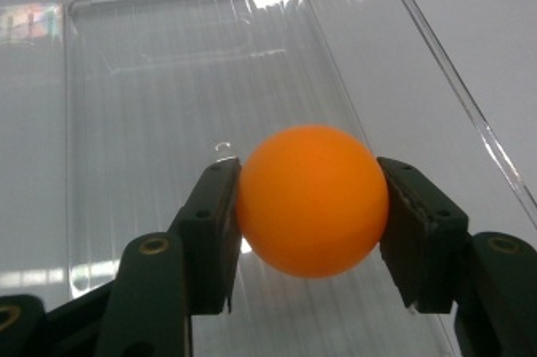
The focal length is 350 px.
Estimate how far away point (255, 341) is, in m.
0.148
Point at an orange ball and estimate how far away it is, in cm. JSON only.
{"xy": [313, 200], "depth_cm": 7.0}
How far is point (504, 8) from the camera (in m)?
0.249
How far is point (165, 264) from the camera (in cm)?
6.3
